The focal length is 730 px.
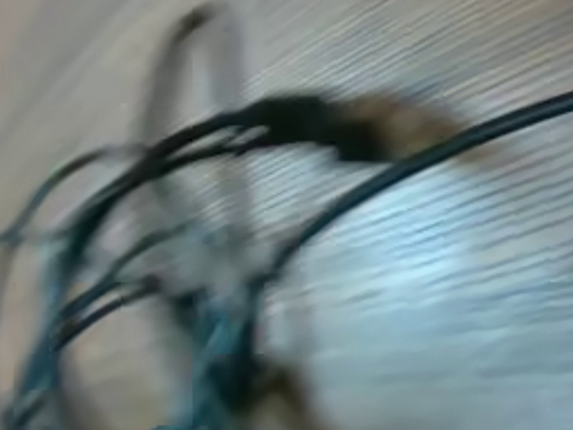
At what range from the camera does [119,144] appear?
0.310 meters

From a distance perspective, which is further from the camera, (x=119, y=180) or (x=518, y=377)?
(x=119, y=180)

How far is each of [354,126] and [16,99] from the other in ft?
0.857

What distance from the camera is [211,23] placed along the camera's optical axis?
25.9 centimetres

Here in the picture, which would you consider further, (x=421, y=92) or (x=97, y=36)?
(x=97, y=36)

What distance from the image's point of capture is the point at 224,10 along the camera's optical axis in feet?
0.827

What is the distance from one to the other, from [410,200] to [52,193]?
23.0 cm

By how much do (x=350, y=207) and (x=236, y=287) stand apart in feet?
0.196

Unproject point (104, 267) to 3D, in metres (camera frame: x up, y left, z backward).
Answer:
(-0.023, 0.078, -0.319)

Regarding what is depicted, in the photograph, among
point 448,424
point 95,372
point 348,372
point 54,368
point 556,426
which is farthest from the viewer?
point 54,368

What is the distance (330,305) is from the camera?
20.8 cm

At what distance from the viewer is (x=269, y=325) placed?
0.230m

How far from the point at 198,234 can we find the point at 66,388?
0.137m

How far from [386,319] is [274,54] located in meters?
0.092

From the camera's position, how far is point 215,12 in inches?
10.11

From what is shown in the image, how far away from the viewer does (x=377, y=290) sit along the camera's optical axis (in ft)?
0.638

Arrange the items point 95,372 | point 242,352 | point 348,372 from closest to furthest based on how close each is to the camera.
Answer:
point 348,372 → point 242,352 → point 95,372

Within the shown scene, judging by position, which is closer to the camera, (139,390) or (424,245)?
(424,245)

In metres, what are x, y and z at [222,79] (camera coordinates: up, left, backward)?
(0.046, 0.021, -0.252)

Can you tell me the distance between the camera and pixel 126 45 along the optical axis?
30.6 cm

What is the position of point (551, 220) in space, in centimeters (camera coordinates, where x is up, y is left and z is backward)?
(-0.1, -5.8, -15.5)

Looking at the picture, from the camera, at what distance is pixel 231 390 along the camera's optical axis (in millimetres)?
245

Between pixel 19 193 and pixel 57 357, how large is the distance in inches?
3.77
